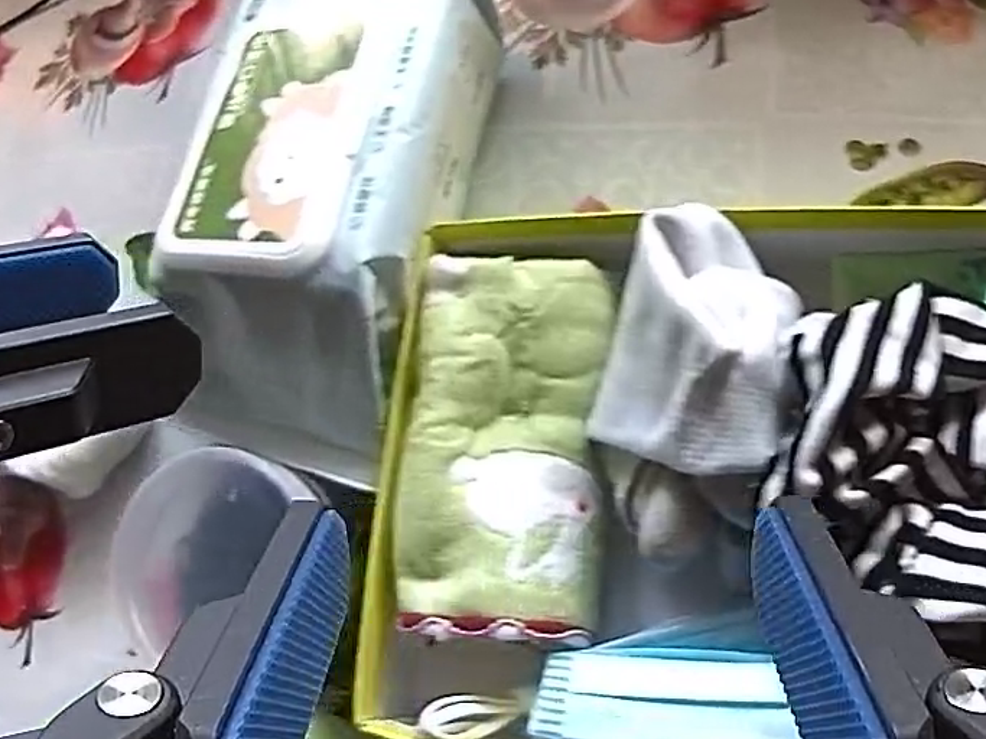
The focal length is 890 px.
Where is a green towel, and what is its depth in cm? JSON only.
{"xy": [501, 495], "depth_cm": 23.1}
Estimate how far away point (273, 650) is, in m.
0.08
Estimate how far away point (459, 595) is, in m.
0.22
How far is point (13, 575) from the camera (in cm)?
30.5
